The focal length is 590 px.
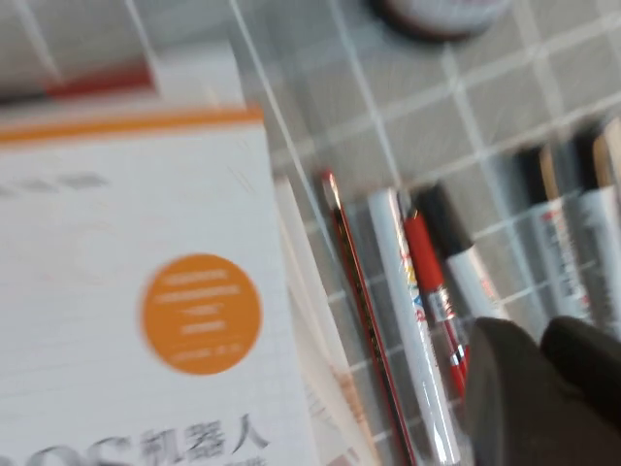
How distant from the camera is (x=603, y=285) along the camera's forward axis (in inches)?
12.91

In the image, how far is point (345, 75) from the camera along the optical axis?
0.321 metres

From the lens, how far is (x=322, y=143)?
0.321 m

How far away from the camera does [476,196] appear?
1.081 feet

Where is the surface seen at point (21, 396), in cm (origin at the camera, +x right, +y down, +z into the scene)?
(-12.1, 6.7, 25.4)

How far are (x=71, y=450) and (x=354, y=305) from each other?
15.5 centimetres

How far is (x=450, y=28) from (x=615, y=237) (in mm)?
146

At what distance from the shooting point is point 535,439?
0.233ft

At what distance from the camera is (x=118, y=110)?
0.261 m

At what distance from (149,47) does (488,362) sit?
27.2cm

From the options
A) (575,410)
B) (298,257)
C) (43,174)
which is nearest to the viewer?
(575,410)

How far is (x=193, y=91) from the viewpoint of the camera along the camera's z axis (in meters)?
0.274

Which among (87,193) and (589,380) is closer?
(589,380)

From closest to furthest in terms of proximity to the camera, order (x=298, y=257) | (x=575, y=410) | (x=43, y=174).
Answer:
(x=575, y=410)
(x=43, y=174)
(x=298, y=257)

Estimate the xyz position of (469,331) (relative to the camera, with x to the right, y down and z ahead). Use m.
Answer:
(0.091, 0.050, 0.325)

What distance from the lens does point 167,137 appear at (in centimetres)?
25.4

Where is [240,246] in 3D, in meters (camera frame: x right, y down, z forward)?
(-0.029, 0.002, 0.260)

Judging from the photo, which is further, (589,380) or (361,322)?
(361,322)

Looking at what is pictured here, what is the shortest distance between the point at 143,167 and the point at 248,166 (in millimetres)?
45

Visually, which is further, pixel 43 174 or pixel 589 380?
pixel 43 174

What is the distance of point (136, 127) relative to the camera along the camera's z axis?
25.3cm

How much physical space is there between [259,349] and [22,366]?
0.101 metres

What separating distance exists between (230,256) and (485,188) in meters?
0.155
